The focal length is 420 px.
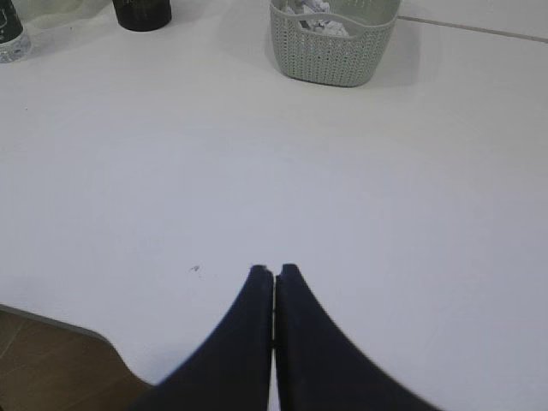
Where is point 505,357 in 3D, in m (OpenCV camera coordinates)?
(0.180, 0.132, 0.332)

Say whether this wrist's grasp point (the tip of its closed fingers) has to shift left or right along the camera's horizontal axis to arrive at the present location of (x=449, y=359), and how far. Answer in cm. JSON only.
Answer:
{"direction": "right", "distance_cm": 13.6}

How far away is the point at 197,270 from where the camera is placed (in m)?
0.372

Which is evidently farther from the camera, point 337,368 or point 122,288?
point 122,288

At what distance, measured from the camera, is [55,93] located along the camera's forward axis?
51.7 centimetres

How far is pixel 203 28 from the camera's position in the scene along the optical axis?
0.623 metres

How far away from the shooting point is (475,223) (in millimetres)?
412

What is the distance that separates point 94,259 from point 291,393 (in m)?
0.352

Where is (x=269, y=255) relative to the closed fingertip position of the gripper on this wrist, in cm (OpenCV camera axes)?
(-0.5, 3.5, 26.2)

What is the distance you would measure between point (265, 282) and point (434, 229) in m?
0.341

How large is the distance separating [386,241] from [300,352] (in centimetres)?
33.6

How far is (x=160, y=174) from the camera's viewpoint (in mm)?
441

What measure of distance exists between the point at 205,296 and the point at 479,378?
8.76 inches

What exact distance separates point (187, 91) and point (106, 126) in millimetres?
107

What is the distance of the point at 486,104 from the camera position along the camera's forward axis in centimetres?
52.8

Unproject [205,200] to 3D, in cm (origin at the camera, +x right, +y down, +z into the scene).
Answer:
(-7.0, 1.2, 42.0)

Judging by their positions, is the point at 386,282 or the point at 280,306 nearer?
the point at 280,306

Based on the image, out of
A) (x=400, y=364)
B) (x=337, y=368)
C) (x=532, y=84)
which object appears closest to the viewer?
(x=337, y=368)

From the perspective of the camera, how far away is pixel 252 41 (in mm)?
605

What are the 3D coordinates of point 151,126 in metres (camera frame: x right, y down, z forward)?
(-0.144, -0.073, 0.487)

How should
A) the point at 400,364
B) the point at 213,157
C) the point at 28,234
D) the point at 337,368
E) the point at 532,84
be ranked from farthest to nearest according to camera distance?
1. the point at 532,84
2. the point at 213,157
3. the point at 28,234
4. the point at 400,364
5. the point at 337,368

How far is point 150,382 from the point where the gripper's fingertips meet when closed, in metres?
0.245

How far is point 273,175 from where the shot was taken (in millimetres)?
444

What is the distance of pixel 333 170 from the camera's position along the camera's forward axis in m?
0.451

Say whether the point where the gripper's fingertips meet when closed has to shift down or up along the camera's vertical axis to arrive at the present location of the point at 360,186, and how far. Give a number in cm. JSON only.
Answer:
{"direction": "up", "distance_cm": 2.8}

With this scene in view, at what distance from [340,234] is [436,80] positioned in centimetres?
28.6

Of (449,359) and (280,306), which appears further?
(449,359)
